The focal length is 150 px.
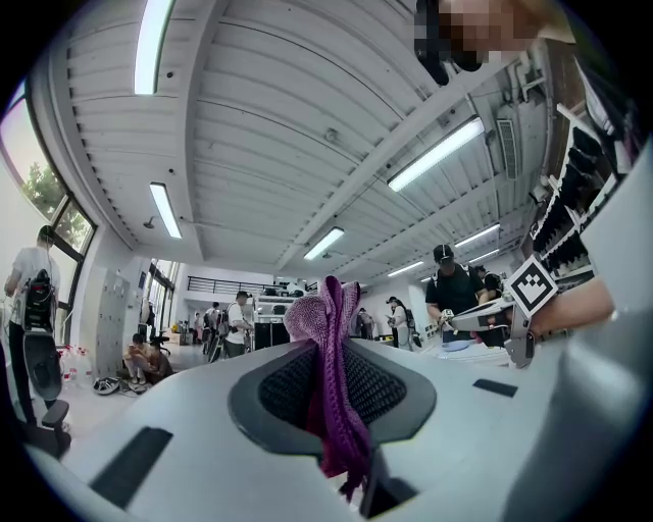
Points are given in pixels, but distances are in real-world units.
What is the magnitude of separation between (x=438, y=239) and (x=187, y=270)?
8.756m

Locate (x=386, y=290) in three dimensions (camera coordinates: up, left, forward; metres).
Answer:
(-1.128, -2.303, 5.779)

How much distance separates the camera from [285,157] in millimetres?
1527

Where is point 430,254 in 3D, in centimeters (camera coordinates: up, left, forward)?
(23.5, -340.6, 457.5)

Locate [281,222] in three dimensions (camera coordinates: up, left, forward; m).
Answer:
(0.688, 0.822, 2.630)

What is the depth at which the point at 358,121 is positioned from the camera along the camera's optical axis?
1220 mm

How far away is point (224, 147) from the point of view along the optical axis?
1.257 meters

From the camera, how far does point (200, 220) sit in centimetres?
221.6

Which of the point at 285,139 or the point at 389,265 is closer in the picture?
the point at 285,139

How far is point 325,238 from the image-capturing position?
255.6 cm

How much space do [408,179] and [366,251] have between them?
2.647m

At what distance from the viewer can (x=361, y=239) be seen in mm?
3430

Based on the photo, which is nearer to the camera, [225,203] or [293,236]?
[225,203]

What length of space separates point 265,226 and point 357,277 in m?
3.897

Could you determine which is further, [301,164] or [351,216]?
[351,216]

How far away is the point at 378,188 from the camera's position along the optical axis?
2.069m

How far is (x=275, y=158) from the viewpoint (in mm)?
1523

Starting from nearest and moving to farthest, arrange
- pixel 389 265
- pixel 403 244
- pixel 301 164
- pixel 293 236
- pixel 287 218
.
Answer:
pixel 301 164
pixel 287 218
pixel 293 236
pixel 403 244
pixel 389 265

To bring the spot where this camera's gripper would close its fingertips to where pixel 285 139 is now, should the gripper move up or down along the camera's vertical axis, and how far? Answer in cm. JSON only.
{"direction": "up", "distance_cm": 133.0}

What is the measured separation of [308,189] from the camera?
6.588 ft

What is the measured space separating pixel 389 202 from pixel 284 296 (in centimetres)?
310.1

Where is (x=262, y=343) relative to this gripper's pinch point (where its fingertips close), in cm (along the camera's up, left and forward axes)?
(-127.5, 105.7, 211.5)

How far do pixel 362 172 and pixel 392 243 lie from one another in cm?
225.2

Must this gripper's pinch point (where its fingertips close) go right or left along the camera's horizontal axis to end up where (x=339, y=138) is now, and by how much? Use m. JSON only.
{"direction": "right", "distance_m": 0.118}

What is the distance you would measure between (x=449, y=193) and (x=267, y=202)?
3.023 meters

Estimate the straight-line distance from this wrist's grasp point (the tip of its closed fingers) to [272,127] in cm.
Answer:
183.6

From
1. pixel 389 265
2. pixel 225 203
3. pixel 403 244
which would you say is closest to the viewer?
pixel 225 203
